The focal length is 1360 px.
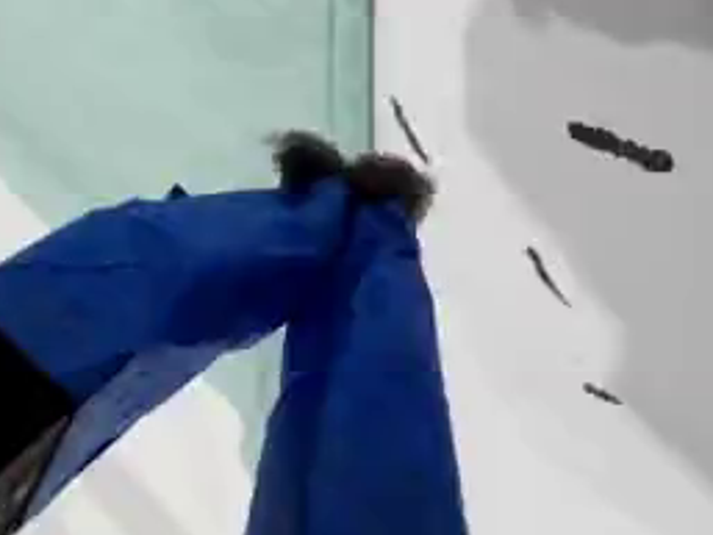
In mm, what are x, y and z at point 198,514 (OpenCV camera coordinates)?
(-38, 59, 323)

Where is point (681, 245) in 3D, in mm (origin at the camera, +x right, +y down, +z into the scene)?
(38, -3, 162)

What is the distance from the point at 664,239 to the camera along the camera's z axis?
0.17 metres

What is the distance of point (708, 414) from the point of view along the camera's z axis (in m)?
0.17

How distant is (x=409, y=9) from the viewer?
0.19 meters

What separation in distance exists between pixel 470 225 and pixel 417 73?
0.077ft

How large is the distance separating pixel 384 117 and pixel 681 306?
0.204ft

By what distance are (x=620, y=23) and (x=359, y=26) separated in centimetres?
5.1

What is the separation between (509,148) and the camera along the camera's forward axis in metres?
0.18

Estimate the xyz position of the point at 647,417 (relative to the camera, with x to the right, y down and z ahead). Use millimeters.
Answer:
(37, 19, 176)

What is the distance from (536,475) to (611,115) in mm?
61

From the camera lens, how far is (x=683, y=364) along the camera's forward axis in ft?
0.55

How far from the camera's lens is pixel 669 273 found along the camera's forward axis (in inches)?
6.50

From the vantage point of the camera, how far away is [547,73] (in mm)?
173

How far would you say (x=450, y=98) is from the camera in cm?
19.2

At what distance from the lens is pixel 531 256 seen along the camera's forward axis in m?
0.19
